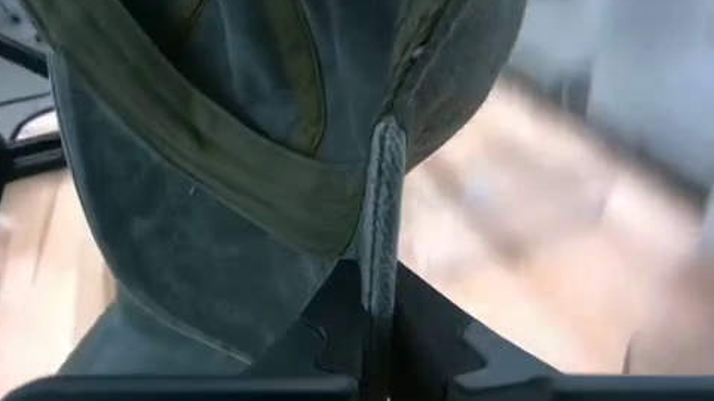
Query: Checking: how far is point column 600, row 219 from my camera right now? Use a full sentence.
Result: Measured from the camera, point column 600, row 219 is 51.1 centimetres away.
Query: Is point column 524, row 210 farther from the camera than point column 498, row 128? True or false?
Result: False.
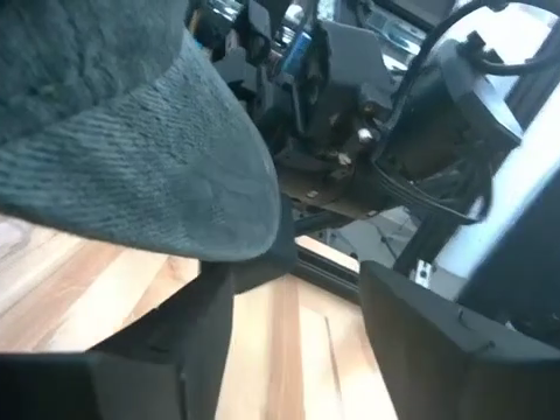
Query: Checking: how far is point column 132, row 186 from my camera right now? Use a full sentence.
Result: Measured from the camera, point column 132, row 186 is 7.1 centimetres away.
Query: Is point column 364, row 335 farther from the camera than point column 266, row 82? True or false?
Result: True.
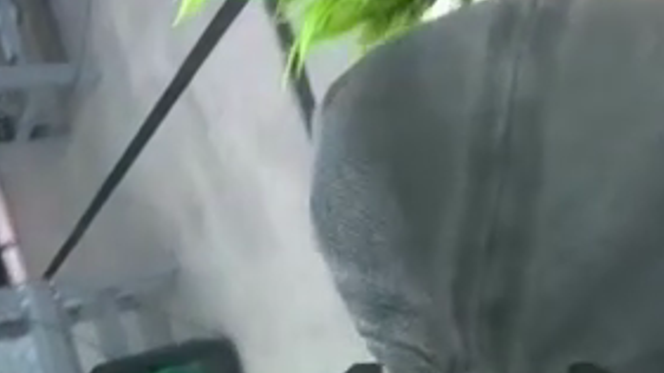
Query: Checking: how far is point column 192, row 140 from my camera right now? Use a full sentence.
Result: Measured from the camera, point column 192, row 140 is 271.6 centimetres away.
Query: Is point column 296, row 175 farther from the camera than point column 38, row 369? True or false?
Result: False.
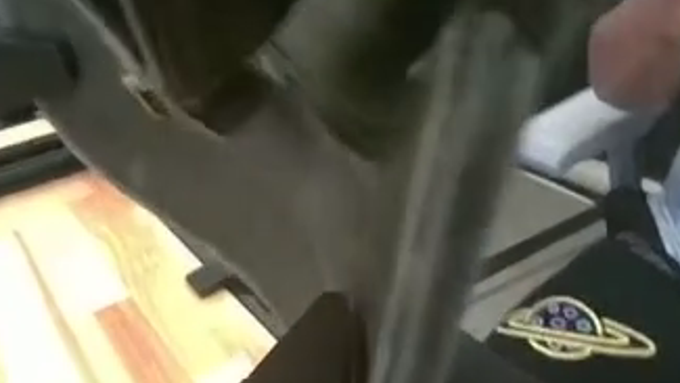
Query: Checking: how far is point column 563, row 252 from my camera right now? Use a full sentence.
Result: Measured from the camera, point column 563, row 252 is 188.5 centimetres away.
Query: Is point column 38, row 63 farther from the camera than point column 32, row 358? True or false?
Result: False.
